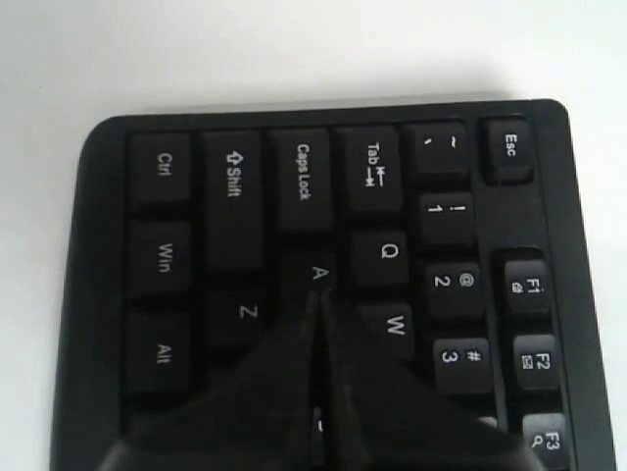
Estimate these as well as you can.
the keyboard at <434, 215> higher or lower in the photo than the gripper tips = Higher.
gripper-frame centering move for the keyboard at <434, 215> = Right 3.1cm, up 2.9cm.
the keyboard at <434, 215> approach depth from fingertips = 2.0cm.
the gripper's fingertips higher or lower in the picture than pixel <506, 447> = Higher.
